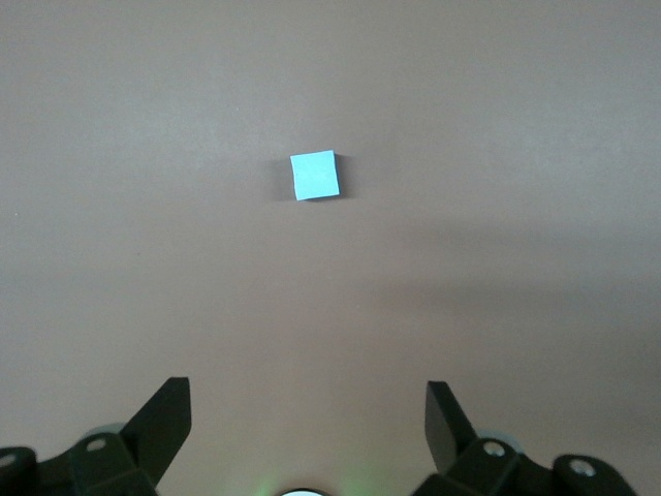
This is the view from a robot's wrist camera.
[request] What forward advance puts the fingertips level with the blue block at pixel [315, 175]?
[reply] Approx. 38.8 centimeters.
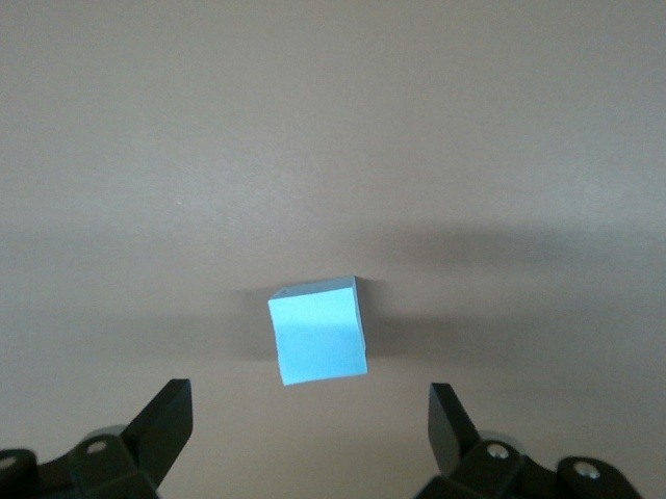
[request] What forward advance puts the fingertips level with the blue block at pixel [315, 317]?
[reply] Approx. 10.8 centimeters.
